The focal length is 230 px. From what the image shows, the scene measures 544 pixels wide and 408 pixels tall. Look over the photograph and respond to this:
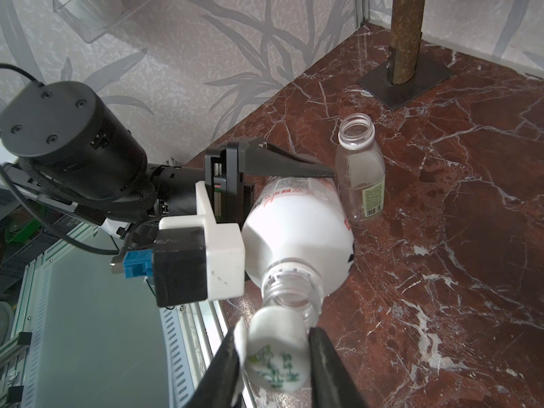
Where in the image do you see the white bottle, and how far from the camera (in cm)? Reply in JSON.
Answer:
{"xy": [298, 230], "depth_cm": 13.0}

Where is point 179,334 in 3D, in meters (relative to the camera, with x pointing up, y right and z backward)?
(-0.236, -0.180, -0.446)

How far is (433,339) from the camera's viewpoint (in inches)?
11.95

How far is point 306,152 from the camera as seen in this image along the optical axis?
536mm

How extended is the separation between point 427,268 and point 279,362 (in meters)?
0.351

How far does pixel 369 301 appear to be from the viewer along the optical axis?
1.153 ft

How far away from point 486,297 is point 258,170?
35.4 centimetres

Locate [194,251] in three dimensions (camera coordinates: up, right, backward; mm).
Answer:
(-22, -38, -113)

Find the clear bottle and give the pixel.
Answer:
(360, 176)

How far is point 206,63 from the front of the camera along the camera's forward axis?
0.618 meters

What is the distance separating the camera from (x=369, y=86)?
0.550 meters

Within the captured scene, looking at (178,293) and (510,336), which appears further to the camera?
(510,336)

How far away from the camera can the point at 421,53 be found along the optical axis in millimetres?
538

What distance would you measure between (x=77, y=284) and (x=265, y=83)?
757 mm

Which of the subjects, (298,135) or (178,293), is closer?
(178,293)

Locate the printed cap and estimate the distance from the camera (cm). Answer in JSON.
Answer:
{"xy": [274, 339], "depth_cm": 8.3}

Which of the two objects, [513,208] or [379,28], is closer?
[513,208]

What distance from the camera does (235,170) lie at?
0.566 feet

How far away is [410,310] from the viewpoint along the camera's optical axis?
1.072 ft

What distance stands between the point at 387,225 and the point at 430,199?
0.083 m
